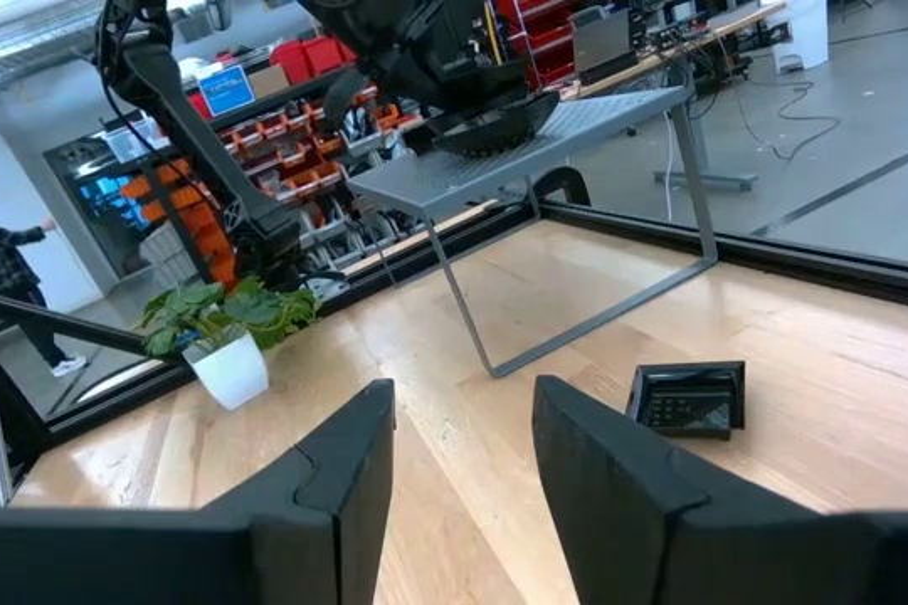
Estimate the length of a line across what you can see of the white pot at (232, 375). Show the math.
True span: about 6.5 cm
Opposite edges: (202, 384), (258, 350)
Span in pixels = sqrt((258 - 202)^2 + (384 - 350)^2) = 66 px
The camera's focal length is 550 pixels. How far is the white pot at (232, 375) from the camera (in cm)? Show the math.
Depth = focal length * true span / span in pixels = 550 * 6.5 / 66 = 54.2 cm
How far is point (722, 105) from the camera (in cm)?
395.9
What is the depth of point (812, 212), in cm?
224.3
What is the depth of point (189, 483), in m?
0.480
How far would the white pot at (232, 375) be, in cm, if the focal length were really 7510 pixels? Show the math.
Depth = focal length * true span / span in pixels = 7510 * 6.5 / 66 = 739.6 cm
